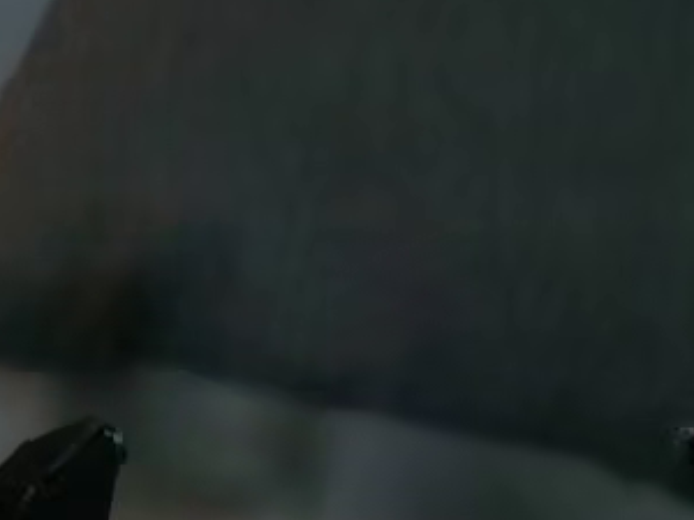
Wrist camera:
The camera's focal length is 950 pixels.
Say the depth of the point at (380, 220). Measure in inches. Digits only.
11.7
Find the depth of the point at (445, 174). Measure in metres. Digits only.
0.302
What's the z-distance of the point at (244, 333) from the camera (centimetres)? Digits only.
29.6
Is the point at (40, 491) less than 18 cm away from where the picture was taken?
yes
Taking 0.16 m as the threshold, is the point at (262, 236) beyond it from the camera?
yes
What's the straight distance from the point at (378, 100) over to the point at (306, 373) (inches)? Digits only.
3.6
